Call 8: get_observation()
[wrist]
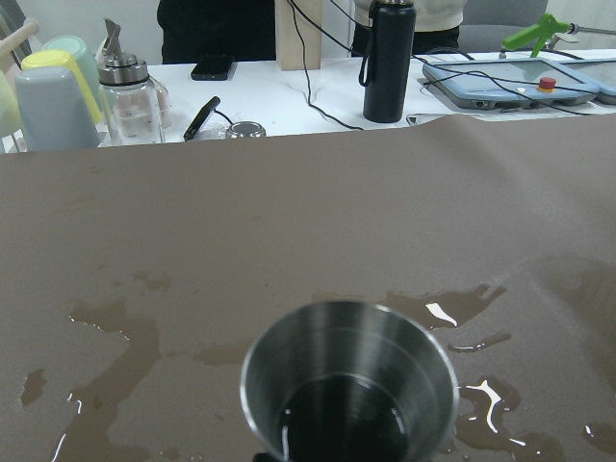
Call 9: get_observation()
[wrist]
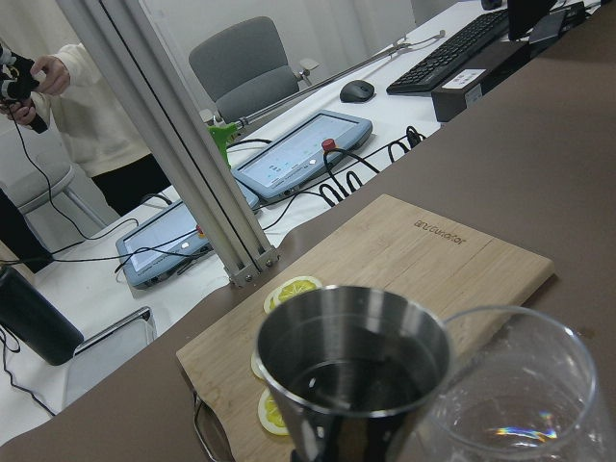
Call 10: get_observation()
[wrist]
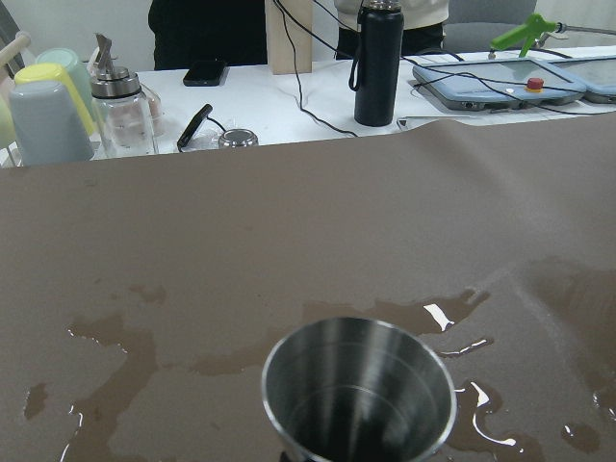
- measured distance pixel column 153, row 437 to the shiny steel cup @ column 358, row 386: 111 mm
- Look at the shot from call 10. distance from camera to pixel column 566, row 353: 265 mm
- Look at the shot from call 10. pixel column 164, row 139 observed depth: 744 mm
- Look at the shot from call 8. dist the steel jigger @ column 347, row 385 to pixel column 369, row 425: 17 mm
